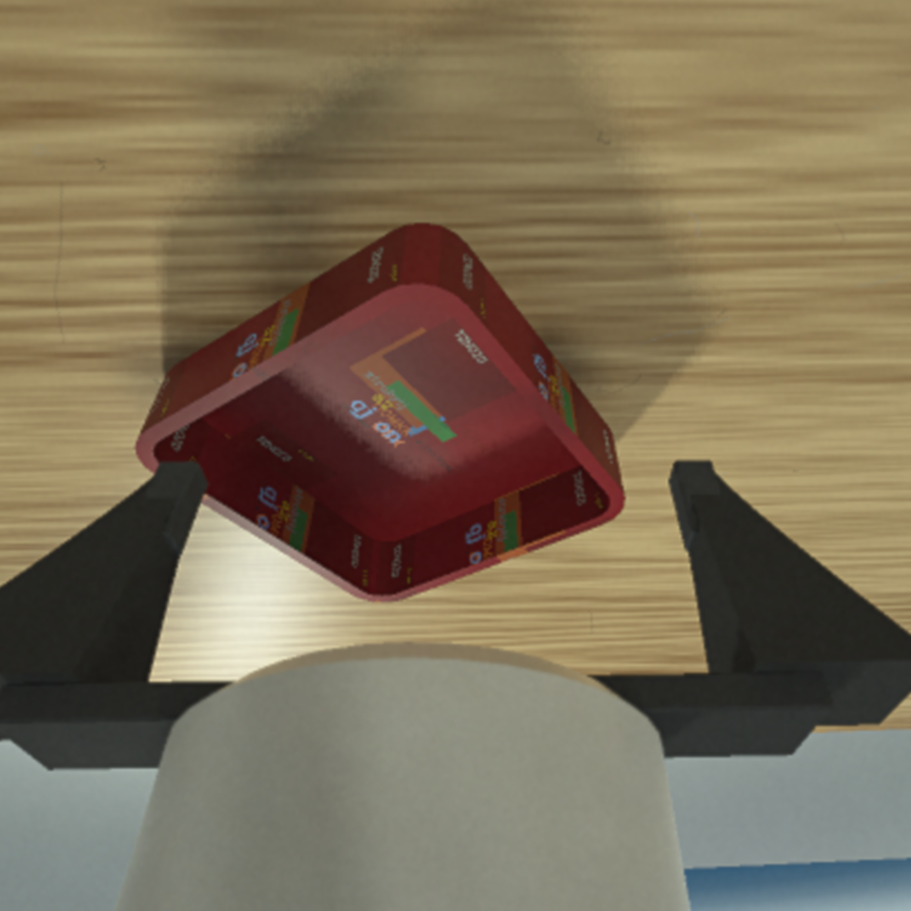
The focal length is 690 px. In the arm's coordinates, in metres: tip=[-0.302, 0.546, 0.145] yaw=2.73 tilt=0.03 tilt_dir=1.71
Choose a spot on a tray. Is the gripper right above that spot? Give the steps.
Tray: at (390, 424)
Where the gripper would land: (449, 225)
Error right in the image ≈ -0.027 m
Error up in the image ≈ -0.087 m
Image right, in the arm's axes = (cos(yaw), sin(yaw)) = (cos(2.73), sin(2.73)) = (-0.916, 0.400)
Image up, in the arm's axes = (-sin(yaw), cos(yaw)) = (-0.400, -0.916)
Move = error right × image right + error up × image up = -0.027 × (-0.916, 0.400) + (-0.087) × (-0.400, -0.916) = (0.060, 0.069) m
Goal = tip + move = (-0.302, 0.546) + (0.060, 0.069) = (-0.242, 0.615) m
Distance to move = √(0.060² + 0.069²) = 0.091 m
Lined up (within 0.02 m)? 0.091 ≥ 0.02, so no
